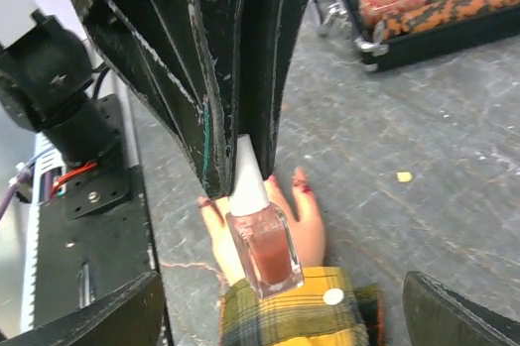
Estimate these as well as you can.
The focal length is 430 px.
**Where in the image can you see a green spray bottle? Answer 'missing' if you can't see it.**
missing

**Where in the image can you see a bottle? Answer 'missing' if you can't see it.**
(266, 248)

